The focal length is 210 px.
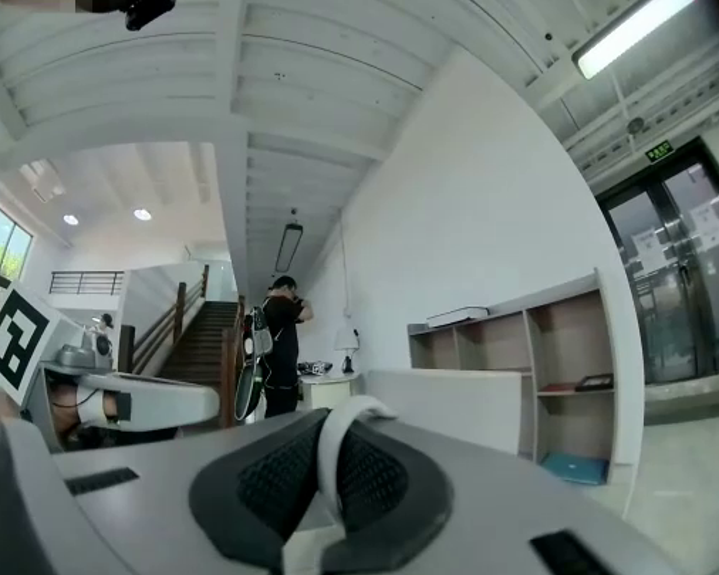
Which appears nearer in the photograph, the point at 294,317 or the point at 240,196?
the point at 294,317

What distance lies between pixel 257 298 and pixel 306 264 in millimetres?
1703

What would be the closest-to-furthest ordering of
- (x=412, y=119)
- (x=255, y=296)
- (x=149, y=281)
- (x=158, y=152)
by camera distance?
(x=412, y=119) → (x=158, y=152) → (x=149, y=281) → (x=255, y=296)

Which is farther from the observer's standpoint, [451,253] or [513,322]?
[451,253]

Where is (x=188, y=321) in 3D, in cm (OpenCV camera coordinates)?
(-401.2, 73.8, 409.0)

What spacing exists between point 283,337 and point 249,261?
2.431 meters

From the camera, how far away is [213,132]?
1.200 m

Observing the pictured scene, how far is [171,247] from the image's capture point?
3343mm

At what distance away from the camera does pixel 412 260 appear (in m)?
1.357

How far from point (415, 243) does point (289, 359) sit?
4.099 feet

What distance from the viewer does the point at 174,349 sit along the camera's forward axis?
3.149m

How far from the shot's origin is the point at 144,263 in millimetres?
2786

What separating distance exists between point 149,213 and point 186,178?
1109 millimetres

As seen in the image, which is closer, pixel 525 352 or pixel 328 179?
pixel 525 352

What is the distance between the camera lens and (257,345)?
1.460 metres

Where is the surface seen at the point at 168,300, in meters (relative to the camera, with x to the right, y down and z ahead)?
(-3.734, 0.175, 3.274)

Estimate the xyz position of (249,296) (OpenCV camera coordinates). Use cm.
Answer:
(-246.4, 16.2, 443.7)

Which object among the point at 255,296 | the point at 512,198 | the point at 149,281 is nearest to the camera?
the point at 512,198

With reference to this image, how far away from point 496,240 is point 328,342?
7.302 ft

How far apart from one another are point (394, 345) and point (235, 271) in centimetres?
313.4

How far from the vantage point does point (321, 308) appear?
3040mm

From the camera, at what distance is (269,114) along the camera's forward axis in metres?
1.317

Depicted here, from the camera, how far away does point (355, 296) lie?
6.736ft
